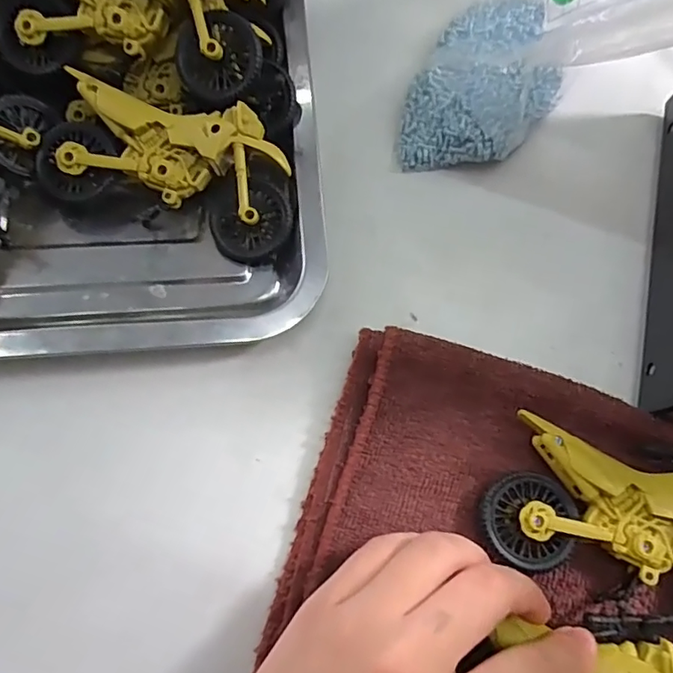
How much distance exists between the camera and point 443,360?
232 mm

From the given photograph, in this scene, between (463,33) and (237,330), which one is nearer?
(237,330)

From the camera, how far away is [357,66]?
290 millimetres

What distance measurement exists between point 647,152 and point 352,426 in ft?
0.720

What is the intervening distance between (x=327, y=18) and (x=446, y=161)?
10.4 centimetres

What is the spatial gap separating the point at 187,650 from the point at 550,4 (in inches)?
12.10

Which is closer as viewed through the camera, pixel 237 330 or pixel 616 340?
pixel 237 330

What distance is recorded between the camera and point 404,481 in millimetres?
225

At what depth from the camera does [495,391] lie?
232 millimetres

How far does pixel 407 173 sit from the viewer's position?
11.00 inches

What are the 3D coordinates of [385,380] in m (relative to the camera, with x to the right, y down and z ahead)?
(0.021, 0.019, 0.229)

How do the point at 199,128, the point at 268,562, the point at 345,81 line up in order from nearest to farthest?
the point at 268,562 → the point at 199,128 → the point at 345,81

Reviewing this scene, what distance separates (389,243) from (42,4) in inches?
7.36

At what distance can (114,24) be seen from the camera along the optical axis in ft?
0.775

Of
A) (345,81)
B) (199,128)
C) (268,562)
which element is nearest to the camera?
(268,562)

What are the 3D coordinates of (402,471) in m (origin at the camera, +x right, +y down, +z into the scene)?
(0.028, 0.057, 0.226)

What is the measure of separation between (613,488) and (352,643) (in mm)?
118

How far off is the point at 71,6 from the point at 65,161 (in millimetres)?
70

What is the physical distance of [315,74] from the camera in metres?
0.277

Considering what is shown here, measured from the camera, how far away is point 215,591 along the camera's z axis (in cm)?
21.4

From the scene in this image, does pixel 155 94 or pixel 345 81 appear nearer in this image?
pixel 155 94

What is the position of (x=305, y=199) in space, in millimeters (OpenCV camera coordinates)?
(-15, -65, 254)

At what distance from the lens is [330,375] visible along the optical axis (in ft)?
0.799
